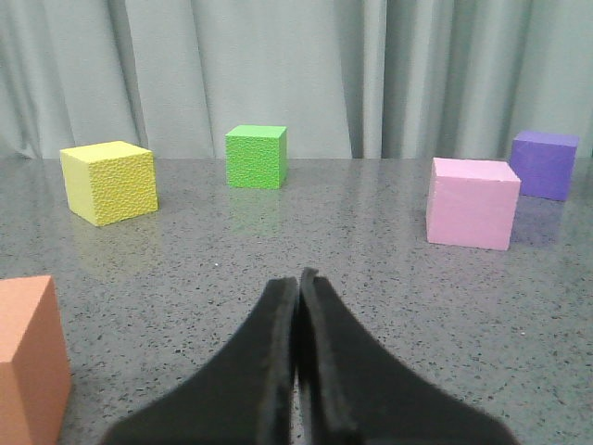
1. How broad is the yellow cube at pixel (107,182) in centimeters? No need to be exact. Return JSON.
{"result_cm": 8}
2. How far off is the orange cube at pixel (29,356) from whoever took this picture in centimeters? No need to be exact. Return JSON.
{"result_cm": 17}
